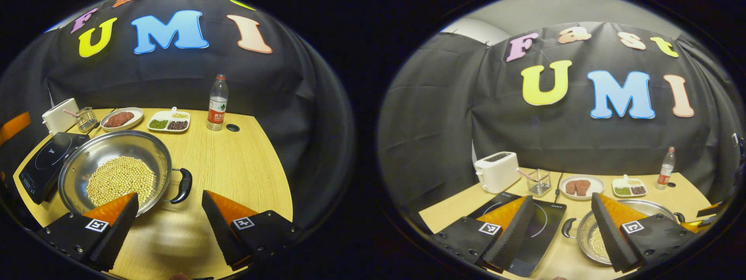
**Question:** From the point at (x=231, y=84), how far is the steel pot located at (x=104, y=151) in inches? A rough figure will do. Return JSON.
**Answer:** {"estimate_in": 22}

**Question:** Which sits in front relative to the camera, the steel pot located at (x=104, y=151) or the point at (x=252, y=218)? Return JSON.
**Answer:** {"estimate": "point at (x=252, y=218)"}

**Question:** distance camera the point at (x=144, y=98)
[inches] A rough figure will do. Return JSON.
**Answer:** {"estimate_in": 23}

**Question:** Which object has the greater depth, the point at (x=138, y=185) or the point at (x=231, y=84)? Return JSON.
**Answer:** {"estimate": "point at (x=231, y=84)"}

